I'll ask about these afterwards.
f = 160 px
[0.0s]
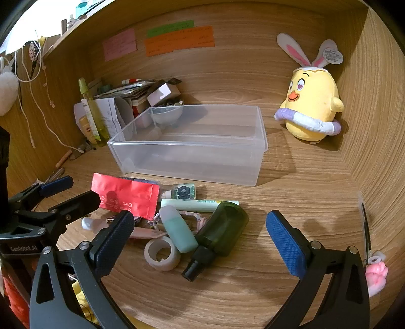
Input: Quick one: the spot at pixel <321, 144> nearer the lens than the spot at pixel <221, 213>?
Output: no
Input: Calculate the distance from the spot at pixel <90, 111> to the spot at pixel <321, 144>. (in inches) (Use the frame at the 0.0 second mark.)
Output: 24.0 inches
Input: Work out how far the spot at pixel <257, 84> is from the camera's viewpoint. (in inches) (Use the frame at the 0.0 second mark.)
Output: 14.5 inches
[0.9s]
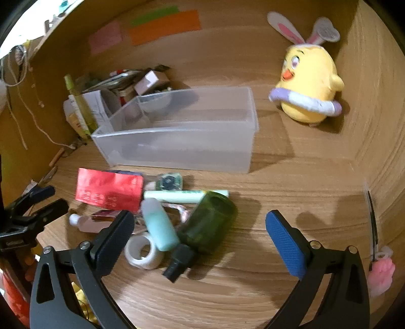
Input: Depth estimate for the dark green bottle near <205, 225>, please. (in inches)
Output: 5.3 inches
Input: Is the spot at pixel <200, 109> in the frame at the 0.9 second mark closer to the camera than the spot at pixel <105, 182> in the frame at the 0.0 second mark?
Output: no
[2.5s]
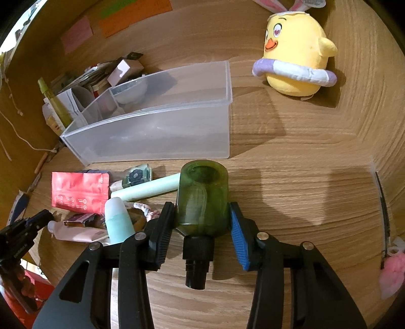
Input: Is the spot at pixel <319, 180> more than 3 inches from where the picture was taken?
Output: yes
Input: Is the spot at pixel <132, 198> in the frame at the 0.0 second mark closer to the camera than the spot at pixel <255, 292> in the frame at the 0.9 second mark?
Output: no
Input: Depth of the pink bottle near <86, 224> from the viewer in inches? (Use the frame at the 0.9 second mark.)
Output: 6.5 inches
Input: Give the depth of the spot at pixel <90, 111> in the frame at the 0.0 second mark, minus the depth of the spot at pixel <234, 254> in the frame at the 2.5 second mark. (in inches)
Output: 8.8 inches
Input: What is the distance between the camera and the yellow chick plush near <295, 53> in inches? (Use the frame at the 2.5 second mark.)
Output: 6.1 inches
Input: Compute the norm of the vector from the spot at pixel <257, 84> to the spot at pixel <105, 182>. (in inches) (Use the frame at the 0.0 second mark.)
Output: 16.9 inches
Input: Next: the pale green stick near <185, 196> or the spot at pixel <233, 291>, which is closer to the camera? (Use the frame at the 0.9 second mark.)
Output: the spot at pixel <233, 291>
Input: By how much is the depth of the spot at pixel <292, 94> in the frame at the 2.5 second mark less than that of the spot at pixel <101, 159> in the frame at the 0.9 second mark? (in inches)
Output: 3.2 inches
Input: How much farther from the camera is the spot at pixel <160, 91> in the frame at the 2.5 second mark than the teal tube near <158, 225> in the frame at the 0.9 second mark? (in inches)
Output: 5.1 inches
